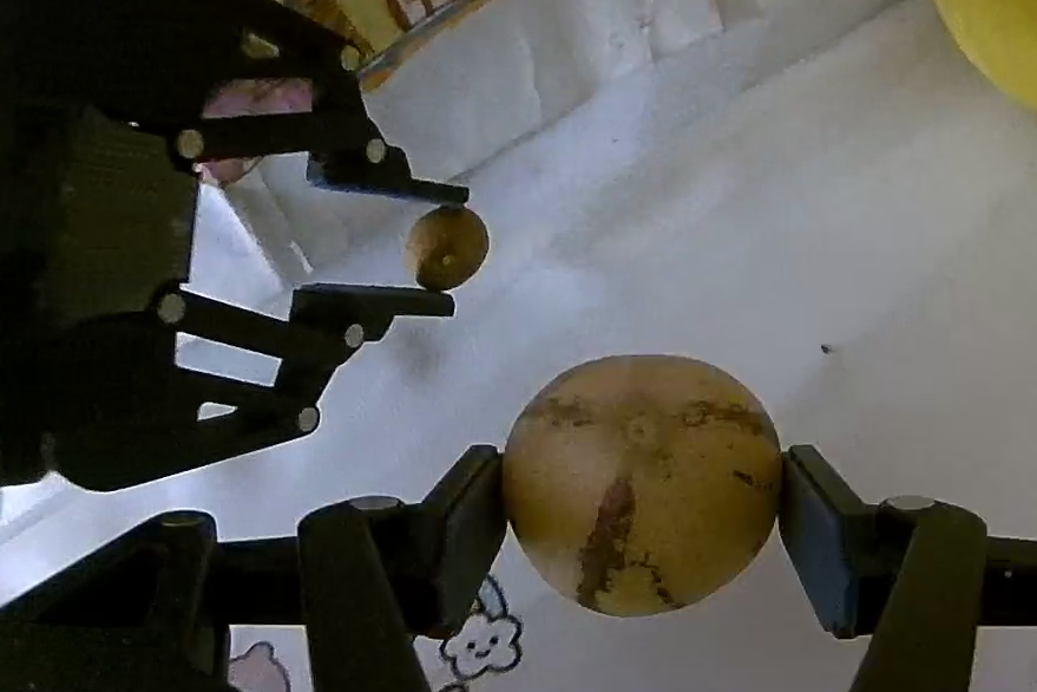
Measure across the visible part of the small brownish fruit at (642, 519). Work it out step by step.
Real span ≈ 3.9 cm
Edges: (642, 357), (642, 614)
Apparent span = 614 - 357 = 257 px
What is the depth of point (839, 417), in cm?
22.7
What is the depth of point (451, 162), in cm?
30.7
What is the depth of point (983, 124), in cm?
28.3
